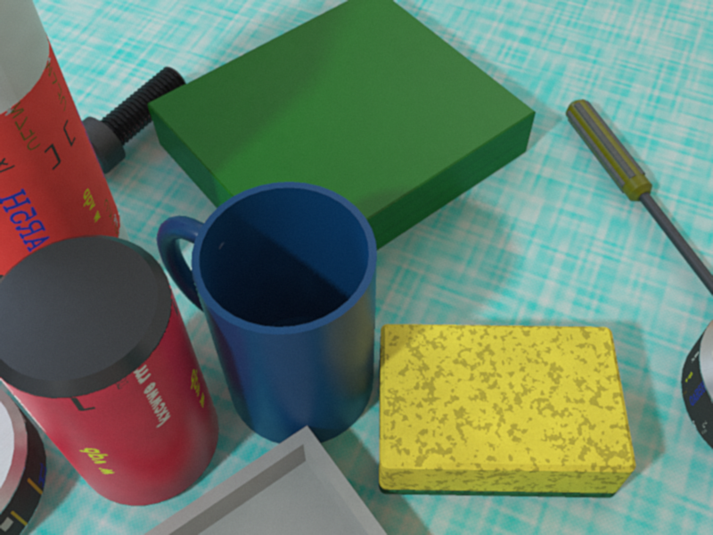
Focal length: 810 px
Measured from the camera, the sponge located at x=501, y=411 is 34.9 cm away.
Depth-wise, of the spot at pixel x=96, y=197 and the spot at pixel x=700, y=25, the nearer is the spot at pixel x=96, y=197.
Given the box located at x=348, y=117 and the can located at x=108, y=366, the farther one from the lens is the box.
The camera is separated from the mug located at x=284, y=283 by 38.6 cm.
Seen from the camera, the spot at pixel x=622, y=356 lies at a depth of 40.5 cm.
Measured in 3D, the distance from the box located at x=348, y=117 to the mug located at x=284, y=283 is 11.5 cm.
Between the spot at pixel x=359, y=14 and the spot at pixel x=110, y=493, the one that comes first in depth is the spot at pixel x=110, y=493.
